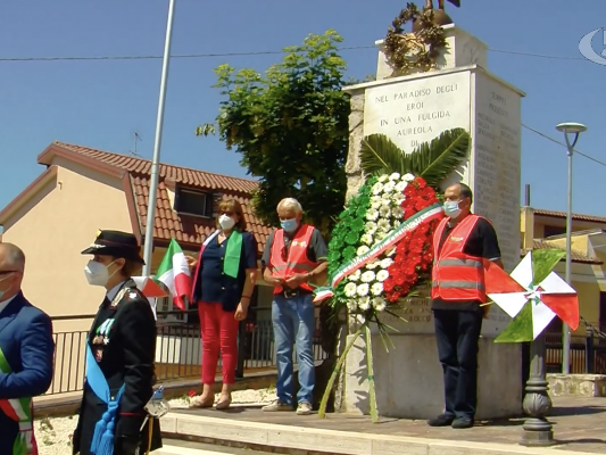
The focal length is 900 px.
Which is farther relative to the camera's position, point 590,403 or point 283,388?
point 590,403

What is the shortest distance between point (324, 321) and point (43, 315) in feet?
19.8

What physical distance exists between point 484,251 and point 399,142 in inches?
77.0

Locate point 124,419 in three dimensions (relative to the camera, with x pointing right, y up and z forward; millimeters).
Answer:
(-791, -849, 4022)

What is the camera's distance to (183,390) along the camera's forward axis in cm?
1166

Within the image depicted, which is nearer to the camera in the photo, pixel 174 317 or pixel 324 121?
pixel 324 121

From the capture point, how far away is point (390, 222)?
8.07 meters

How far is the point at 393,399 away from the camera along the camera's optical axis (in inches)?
321

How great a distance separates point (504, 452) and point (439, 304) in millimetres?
1893

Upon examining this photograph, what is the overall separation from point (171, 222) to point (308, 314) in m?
18.5

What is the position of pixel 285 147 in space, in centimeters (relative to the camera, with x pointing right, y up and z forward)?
(-29, 137, 1548)

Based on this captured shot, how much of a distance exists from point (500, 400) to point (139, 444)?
15.7 feet

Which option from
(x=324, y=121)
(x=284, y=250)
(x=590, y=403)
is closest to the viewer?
(x=284, y=250)

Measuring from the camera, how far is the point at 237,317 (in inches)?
327

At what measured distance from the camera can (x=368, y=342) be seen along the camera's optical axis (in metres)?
8.07

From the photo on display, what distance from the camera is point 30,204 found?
31446 mm

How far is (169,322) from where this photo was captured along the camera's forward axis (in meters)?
14.4

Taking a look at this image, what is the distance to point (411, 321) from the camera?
8.20 metres

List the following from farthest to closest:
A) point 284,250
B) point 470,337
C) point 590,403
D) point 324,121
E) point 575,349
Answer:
point 575,349
point 324,121
point 590,403
point 284,250
point 470,337

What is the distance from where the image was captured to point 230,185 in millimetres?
29341

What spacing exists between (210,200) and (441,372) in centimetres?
2040

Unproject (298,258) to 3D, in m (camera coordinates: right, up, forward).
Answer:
(-0.04, -0.29, 8.31)

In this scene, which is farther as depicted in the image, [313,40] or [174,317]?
[174,317]
